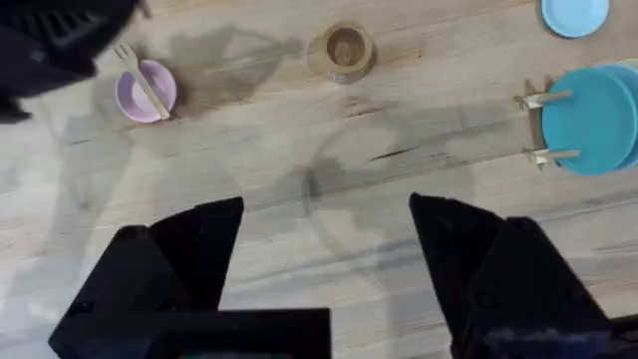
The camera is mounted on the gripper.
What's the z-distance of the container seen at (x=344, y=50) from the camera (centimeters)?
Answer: Close to 44.0cm.
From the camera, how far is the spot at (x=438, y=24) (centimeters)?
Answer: The camera is 45.8cm from the spot at (x=438, y=24).
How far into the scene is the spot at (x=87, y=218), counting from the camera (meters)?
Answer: I'd say 0.482m.
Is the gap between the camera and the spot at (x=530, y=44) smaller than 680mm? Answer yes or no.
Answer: yes
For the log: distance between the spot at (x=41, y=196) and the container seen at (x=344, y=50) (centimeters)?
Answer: Estimated: 44.1cm.
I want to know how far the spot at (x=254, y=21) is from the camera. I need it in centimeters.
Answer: About 46.8cm.
